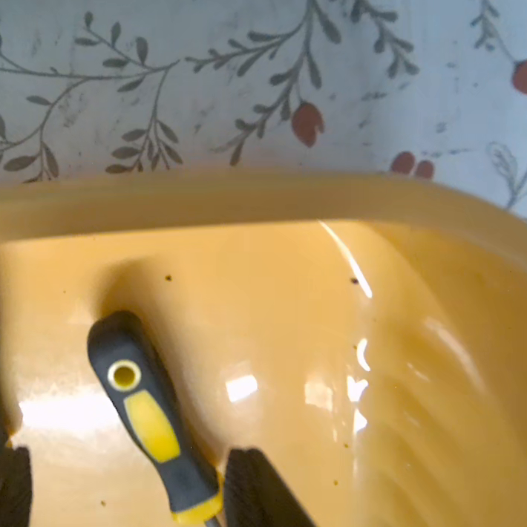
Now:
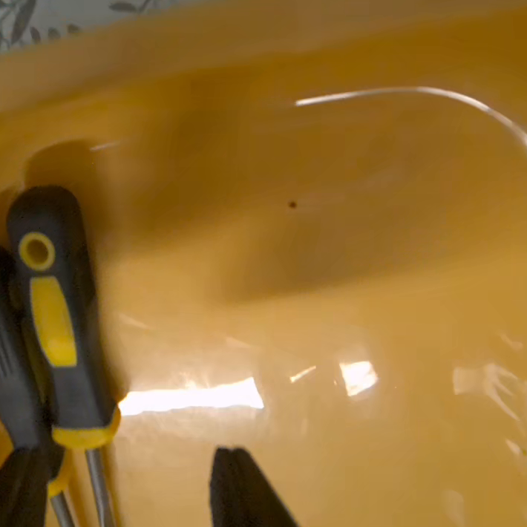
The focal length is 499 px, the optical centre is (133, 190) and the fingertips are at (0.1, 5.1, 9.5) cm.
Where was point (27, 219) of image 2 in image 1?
out of view
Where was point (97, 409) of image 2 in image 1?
out of view
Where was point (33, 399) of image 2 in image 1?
out of view
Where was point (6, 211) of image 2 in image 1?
out of view
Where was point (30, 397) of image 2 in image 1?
out of view
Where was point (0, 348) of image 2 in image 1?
out of view
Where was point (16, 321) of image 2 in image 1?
out of view
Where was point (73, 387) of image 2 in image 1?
out of view
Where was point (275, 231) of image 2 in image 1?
[154, 296]
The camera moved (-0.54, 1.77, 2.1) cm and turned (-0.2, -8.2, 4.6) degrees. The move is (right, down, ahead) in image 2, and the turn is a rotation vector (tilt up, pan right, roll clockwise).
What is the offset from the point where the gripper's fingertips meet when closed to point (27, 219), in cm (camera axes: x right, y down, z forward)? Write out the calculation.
Same point in image 1: out of view, so can't triangulate
Depth by eye ≈ 10.9 cm
Right of the camera = (x − centre x) × depth ÷ focal length = (27 − 133) × 10.9 ÷ 499 = -2.3 cm
Down from the camera = (y − centre y) × depth ÷ focal length = (219 − 190) × 10.9 ÷ 499 = 0.6 cm
From the fingertips = (right, down, depth) − fingertips = (-2.3, 0.6, 10.9) − (0.1, 5.1, 9.5) = (-2.4, -4.5, 1.4) cm
Would closing now pinch that exact spot? no
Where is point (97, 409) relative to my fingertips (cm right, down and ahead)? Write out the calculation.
Same point in image 1: out of view, so can't triangulate
Depth by eye ≈ 12.0 cm
Right of the camera ≈ -0.9 cm
Down from the camera ≈ 4.9 cm
From the fingertips = (right, down, depth) − fingertips = (-0.9, 4.9, 12.0) − (0.1, 5.1, 9.5) = (-1.0, -0.2, 2.5) cm
Would closing now pinch that exact spot? no
